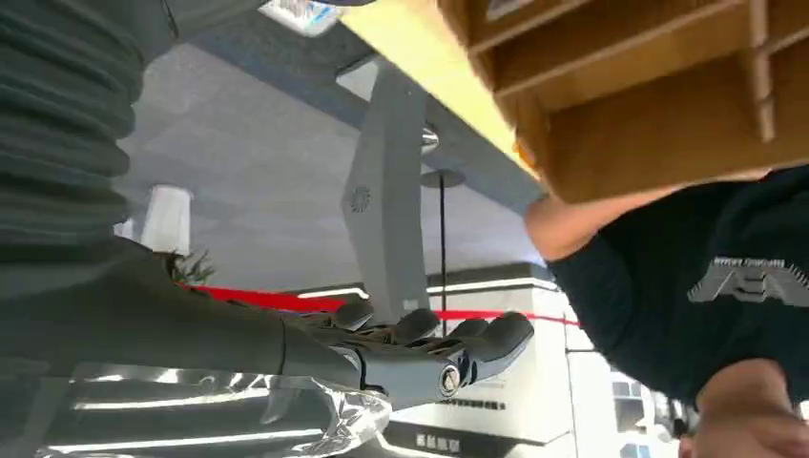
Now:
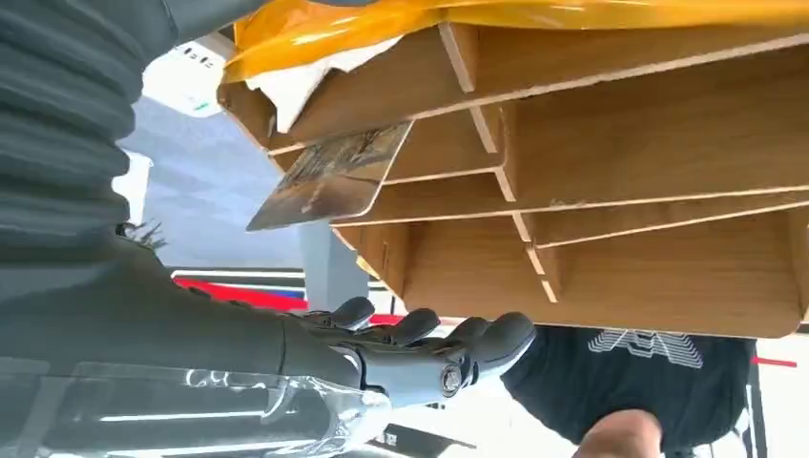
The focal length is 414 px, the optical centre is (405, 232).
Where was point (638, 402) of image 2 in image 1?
[755, 351]
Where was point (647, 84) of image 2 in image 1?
out of view
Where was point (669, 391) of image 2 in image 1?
[790, 337]
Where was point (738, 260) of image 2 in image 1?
out of view
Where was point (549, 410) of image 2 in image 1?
[652, 373]
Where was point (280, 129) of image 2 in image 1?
out of view
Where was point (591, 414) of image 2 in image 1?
[703, 371]
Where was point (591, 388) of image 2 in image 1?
[699, 342]
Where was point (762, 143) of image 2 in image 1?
out of view
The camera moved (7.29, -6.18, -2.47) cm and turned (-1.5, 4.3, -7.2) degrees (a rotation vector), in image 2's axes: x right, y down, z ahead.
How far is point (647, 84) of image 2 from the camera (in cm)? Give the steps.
In image 1: out of view, so can't triangulate
Estimated depth ≈ 15.0 cm
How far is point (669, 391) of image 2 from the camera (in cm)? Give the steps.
In image 1: (790, 337)
Lens distortion: small
Without the rotation = (790, 337) rotated by (1.5, -4.3, 7.2) degrees = (719, 362)
Disparity in x = 719 - 669 = 50 px
Pixels from centre = 719 - 405 = 314 px
Depth = (focal length * move right - pixels from centre * move ahead) / disparity = (414 * 7.29 - 314 * (-2.47)) / 50 = (3018.06 - (-775.58)) / 50 = 3793.64 / 50 = 75.9 cm
